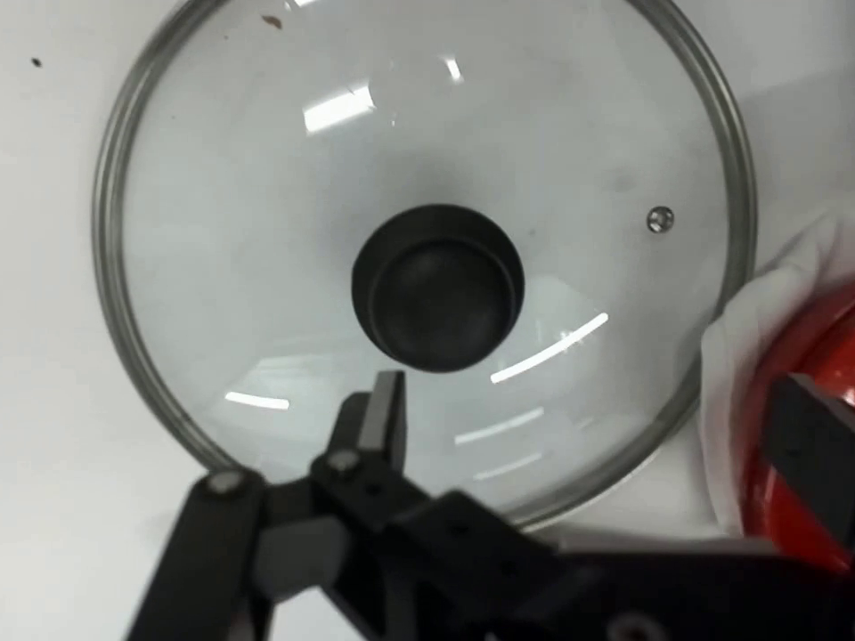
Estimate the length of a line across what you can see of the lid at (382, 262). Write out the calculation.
True size ≈ 25.3 cm
Edge pixels: (96, 262), (751, 262)
Size in the image = 751 - 96 = 655 px
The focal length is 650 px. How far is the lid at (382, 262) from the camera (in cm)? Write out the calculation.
Distance from the camera = focal length * true size / size in the image = 650 * 25.3 / 655 = 25.1 cm
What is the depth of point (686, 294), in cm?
26.8
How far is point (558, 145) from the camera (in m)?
0.246
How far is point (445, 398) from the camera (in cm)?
27.7
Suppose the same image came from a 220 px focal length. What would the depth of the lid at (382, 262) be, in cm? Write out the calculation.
Distance from the camera = focal length * true size / size in the image = 220 * 25.3 / 655 = 8.5 cm
